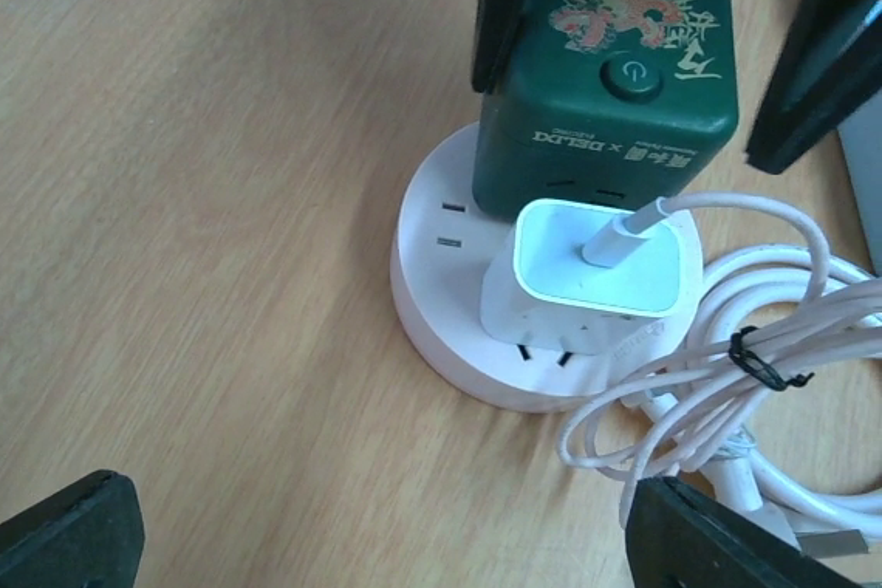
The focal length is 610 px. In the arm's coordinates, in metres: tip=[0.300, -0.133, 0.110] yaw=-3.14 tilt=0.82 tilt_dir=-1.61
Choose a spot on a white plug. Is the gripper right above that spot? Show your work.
White plug: pixel (546, 297)
Spot straight below the gripper: (371, 518)
Error right in the picture ≈ 0.040 m
Error up in the picture ≈ 0.050 m
Picture right, in the arm's axes = (cos(yaw), sin(yaw)) = (cos(-3.14), sin(-3.14)) = (-1.000, -0.002)
Picture up, in the arm's axes = (-sin(yaw), cos(yaw)) = (0.002, -1.000)
Move = error right × picture right + error up × picture up = 0.040 × (-1.000, -0.002) + 0.050 × (0.002, -1.000) = (-0.040, -0.050) m
New position = tip + move = (0.300, -0.133) + (-0.040, -0.050) = (0.260, -0.183) m
Distance to move = √((-0.040)² + (-0.050)²) = 0.064 m
Lined up (within 0.02 m)? 0.064 ≥ 0.02, so no
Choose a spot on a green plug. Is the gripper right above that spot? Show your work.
Green plug: pixel (611, 105)
Spot straight below the gripper: (371, 518)
Error right in the picture ≈ 0.054 m
Error up in the picture ≈ 0.093 m
Picture right, in the arm's axes = (cos(yaw), sin(yaw)) = (cos(-3.14), sin(-3.14)) = (-1.000, -0.002)
Picture up, in the arm's axes = (-sin(yaw), cos(yaw)) = (0.002, -1.000)
Move = error right × picture right + error up × picture up = 0.054 × (-1.000, -0.002) + 0.093 × (0.002, -1.000) = (-0.054, -0.093) m
New position = tip + move = (0.300, -0.133) + (-0.054, -0.093) = (0.246, -0.226) m
Distance to move = √((-0.054)² + (-0.093)²) = 0.108 m
Lined up (within 0.02 m)? 0.108 ≥ 0.02, so no
